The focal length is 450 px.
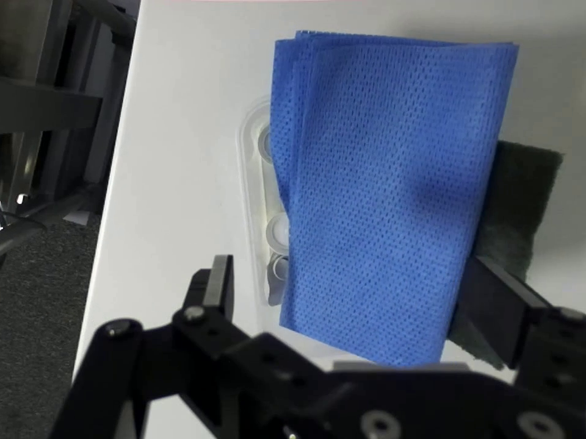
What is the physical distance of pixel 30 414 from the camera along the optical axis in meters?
1.244

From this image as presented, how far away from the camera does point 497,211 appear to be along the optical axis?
22.8 cm

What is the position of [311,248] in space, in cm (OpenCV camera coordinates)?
(1.2, 1.9, 29.3)

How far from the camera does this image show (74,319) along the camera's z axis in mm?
1197

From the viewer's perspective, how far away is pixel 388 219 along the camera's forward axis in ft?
0.861

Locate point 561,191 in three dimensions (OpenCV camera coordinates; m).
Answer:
(0.204, -0.022, 0.352)

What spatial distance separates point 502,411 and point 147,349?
78 millimetres

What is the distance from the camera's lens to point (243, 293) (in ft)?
1.097

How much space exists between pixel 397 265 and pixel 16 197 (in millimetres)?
868

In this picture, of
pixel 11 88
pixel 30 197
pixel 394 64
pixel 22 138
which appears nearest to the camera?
pixel 394 64

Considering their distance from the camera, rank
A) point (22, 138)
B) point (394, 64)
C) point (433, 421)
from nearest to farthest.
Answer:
1. point (433, 421)
2. point (394, 64)
3. point (22, 138)

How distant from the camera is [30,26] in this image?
780 mm

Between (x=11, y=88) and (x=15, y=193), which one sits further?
(x=15, y=193)

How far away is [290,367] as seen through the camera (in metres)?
0.090

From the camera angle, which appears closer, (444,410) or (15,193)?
(444,410)

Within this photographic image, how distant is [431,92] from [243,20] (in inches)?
5.40

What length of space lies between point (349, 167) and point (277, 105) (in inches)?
2.19

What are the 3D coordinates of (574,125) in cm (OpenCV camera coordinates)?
(20.7, -6.9, 34.1)

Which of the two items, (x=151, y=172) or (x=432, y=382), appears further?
(x=151, y=172)

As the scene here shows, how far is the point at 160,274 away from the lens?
325mm

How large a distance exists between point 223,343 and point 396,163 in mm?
178

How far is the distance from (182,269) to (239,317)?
2.25 inches

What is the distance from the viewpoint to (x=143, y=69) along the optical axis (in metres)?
0.293
